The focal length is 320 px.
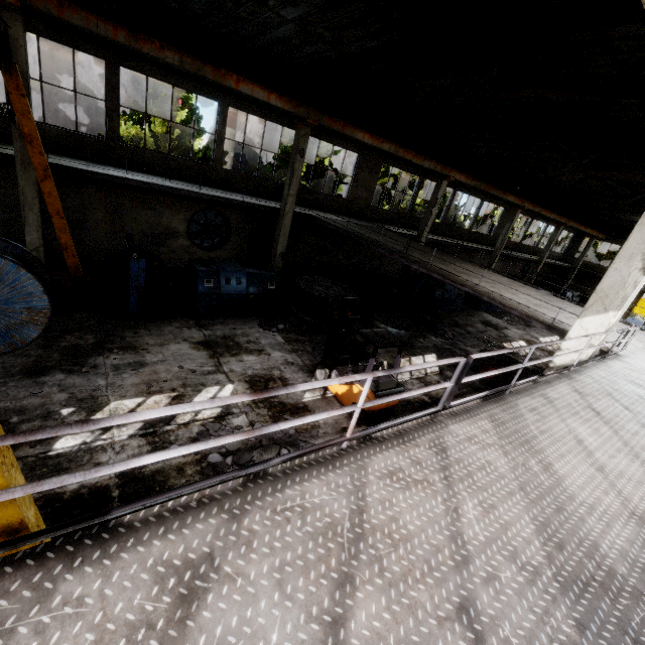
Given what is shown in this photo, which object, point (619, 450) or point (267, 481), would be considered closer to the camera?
point (267, 481)

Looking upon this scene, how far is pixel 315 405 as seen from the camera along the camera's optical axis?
30.2 feet

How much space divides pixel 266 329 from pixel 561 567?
11.4m

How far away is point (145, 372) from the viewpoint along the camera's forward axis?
28.3 feet

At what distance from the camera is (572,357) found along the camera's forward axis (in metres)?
6.15

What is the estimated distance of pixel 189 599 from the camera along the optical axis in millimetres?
1372

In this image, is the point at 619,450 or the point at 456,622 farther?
the point at 619,450

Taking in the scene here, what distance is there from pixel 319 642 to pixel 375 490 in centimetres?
88

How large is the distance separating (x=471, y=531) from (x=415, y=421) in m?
0.98

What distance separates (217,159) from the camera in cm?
1498

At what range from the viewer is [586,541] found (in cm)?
218

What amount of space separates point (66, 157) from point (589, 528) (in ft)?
55.1

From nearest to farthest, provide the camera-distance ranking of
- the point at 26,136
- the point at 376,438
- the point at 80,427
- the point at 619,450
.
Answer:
the point at 80,427, the point at 376,438, the point at 619,450, the point at 26,136

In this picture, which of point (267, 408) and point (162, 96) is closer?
point (267, 408)

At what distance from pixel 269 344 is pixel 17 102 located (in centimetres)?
918

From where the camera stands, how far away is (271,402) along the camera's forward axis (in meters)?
8.84

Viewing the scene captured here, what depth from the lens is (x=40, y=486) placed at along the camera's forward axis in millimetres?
1237

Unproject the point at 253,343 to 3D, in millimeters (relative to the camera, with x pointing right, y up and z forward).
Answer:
(-2450, -733, 11445)

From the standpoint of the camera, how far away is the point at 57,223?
9.97 m

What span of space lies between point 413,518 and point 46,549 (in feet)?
6.16

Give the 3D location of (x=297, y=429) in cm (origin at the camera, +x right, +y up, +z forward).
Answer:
(-63, -272, 816)

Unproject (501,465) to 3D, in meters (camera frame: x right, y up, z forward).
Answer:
(1.48, -1.18, 2.67)

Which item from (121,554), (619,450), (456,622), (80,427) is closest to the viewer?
(80,427)
